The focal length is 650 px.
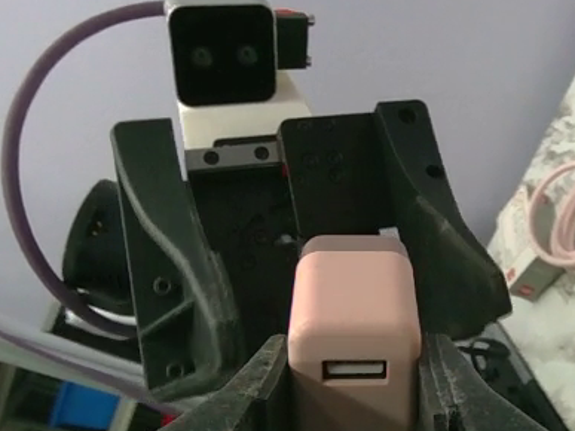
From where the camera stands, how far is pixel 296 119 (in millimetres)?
266

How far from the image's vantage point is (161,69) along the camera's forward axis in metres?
0.763

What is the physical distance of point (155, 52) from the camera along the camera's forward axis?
75.8 cm

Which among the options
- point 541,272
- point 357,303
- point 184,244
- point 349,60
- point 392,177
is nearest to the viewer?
point 357,303

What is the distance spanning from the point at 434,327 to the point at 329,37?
58.5 cm

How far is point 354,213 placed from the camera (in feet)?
0.835

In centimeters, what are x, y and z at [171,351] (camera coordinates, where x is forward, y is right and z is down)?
(22.1, -3.8, 4.6)

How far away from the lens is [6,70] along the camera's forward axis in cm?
77.3

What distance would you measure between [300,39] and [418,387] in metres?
0.190

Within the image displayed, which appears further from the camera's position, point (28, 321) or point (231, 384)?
point (28, 321)

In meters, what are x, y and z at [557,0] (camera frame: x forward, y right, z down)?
(0.726, 0.314, -0.250)

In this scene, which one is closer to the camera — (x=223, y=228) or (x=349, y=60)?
(x=223, y=228)

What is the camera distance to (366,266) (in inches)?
5.39

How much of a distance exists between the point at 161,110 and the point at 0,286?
297 millimetres

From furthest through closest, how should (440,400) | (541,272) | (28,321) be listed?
(28,321) → (541,272) → (440,400)

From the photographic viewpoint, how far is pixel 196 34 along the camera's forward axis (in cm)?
27.0

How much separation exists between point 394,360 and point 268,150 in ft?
0.528

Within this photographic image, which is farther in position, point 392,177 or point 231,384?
point 392,177

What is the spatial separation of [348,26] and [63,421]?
7.142 ft

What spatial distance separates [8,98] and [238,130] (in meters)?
0.587

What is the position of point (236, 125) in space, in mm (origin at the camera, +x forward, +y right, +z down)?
(278, -20, -37)

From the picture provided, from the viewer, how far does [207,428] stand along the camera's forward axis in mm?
90

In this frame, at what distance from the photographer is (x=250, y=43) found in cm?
27.5
